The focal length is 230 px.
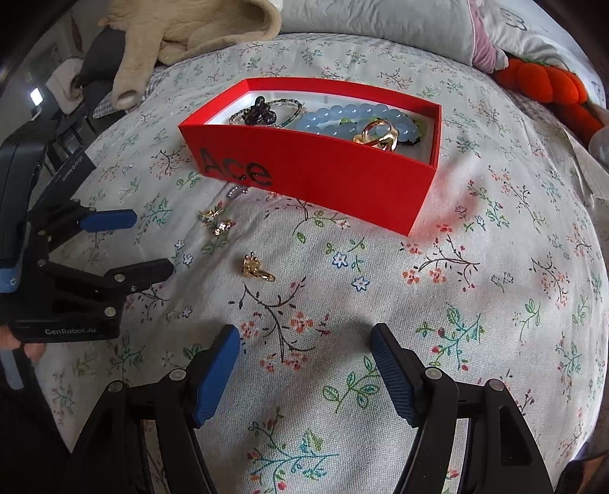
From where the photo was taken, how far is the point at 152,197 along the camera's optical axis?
0.185 meters

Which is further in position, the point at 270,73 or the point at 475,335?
the point at 270,73

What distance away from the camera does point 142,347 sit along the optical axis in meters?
0.122

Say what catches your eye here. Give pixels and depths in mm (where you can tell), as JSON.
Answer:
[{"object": "red box", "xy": [316, 166], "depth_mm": 124}, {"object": "gold earring", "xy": [257, 268], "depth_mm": 135}, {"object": "polished gold ring", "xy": [379, 137]}]

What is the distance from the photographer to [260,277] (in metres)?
0.133

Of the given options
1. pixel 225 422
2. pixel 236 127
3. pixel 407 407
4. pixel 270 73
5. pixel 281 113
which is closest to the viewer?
pixel 407 407

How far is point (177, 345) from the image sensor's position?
4.55 inches

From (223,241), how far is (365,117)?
0.134m

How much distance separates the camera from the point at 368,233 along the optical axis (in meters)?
0.139

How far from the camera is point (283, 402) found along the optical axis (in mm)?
98

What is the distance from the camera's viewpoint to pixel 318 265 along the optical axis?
0.134 m

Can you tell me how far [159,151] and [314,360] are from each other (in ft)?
0.896

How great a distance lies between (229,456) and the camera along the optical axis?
0.083 meters

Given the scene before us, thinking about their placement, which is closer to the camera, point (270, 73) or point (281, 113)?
point (281, 113)

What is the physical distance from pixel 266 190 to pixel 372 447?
177 mm

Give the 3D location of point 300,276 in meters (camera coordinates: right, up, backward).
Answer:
(-0.003, -0.005, -0.133)

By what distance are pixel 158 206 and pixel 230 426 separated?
187 mm

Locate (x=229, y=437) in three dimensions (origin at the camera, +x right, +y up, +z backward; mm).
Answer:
(-38, -84, -89)
